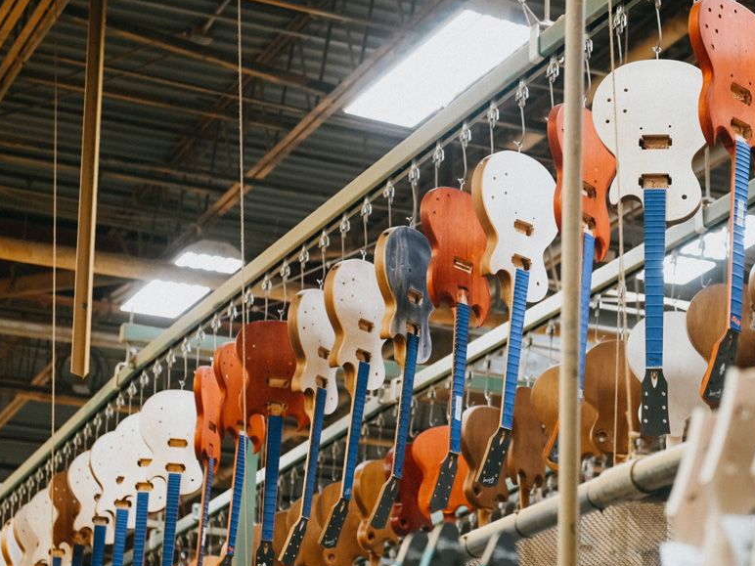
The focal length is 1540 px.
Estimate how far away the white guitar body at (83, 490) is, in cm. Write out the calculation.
Edge pixels: (82, 452), (92, 529)
Real size ≈ 32.0 cm
Apparent size = √((92 − 82)² + (529 − 452)²) = 78 px
Depth = focal length × real size / apparent size = 1540 × 32.0 / 78 = 631.8 cm
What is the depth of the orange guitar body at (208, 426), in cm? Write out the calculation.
Edge pixels: (210, 365), (213, 471)
Real size ≈ 35.3 cm
Apparent size = √((213 − 210)² + (471 − 365)²) = 106 px
Depth = focal length × real size / apparent size = 1540 × 35.3 / 106 = 512.8 cm
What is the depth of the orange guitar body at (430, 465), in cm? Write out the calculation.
Edge pixels: (435, 426), (447, 513)
Real size ≈ 27.1 cm
Apparent size = √((447 − 435)² + (513 − 426)²) = 88 px
Depth = focal length × real size / apparent size = 1540 × 27.1 / 88 = 474.2 cm
